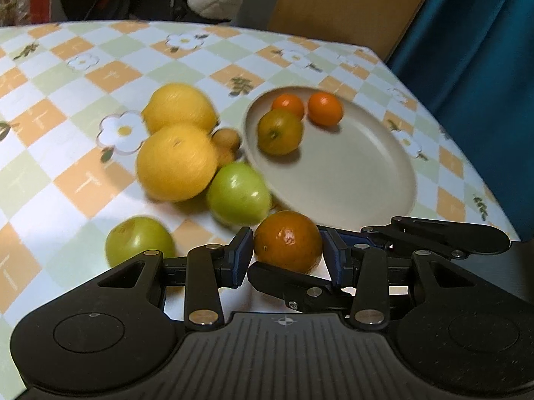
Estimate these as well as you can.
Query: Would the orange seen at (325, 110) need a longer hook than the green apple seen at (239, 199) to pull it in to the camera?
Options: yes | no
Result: yes
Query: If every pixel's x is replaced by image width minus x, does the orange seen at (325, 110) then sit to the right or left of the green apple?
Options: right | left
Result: left
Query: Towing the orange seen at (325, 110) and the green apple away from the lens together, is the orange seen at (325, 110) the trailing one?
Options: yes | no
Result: no
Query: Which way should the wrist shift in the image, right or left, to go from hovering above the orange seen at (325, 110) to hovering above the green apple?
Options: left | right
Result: left
